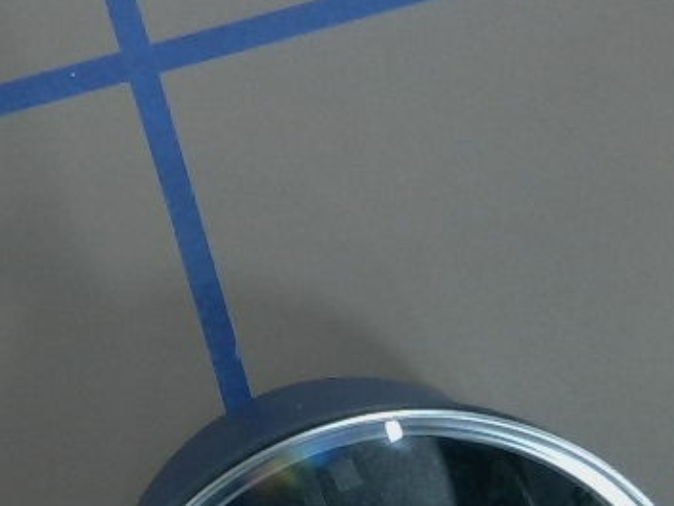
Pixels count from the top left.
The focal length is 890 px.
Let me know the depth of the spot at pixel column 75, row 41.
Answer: About 29.2 centimetres
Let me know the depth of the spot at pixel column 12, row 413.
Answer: About 28.9 centimetres
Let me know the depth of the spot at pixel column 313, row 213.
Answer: About 30.7 centimetres
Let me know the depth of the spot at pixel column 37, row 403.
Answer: About 29.0 centimetres
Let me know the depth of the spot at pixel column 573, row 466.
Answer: About 23.3 centimetres
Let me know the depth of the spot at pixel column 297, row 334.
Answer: About 30.7 centimetres
